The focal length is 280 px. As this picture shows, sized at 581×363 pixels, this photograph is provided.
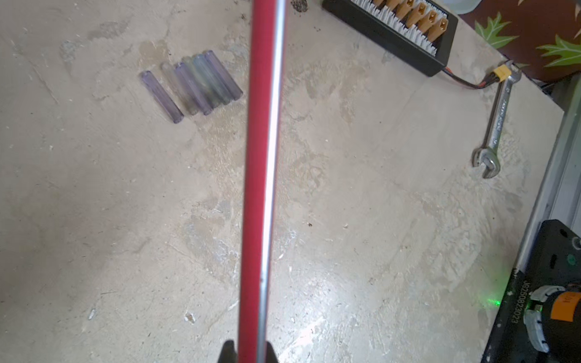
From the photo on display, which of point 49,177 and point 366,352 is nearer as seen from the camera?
point 49,177

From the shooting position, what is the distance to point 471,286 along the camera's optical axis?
0.31 meters

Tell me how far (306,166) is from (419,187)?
12.3 cm

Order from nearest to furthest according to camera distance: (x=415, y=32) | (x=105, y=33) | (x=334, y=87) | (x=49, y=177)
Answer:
(x=49, y=177)
(x=105, y=33)
(x=334, y=87)
(x=415, y=32)

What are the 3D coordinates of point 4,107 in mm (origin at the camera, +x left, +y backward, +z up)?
(219, -189, 54)

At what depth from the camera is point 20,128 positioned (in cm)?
19.0

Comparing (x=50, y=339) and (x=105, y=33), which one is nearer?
(x=50, y=339)

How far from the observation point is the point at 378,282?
10.64 inches

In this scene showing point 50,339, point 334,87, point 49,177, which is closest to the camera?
point 50,339

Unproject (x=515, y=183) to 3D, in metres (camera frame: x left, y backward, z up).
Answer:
(-0.242, -0.357, -0.004)

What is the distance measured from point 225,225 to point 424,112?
0.24m

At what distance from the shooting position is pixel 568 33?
414 millimetres

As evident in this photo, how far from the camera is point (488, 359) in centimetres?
29.4

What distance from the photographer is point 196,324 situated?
0.21m

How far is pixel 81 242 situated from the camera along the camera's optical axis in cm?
18.8

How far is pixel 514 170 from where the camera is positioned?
36.2 centimetres

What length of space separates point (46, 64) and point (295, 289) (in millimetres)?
269

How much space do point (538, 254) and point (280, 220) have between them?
27.9 centimetres

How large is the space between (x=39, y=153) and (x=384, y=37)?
338mm

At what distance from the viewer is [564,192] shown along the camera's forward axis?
380mm

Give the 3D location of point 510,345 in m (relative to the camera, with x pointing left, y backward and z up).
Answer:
(-0.204, -0.297, -0.147)

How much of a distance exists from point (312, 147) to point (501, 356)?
0.26 m
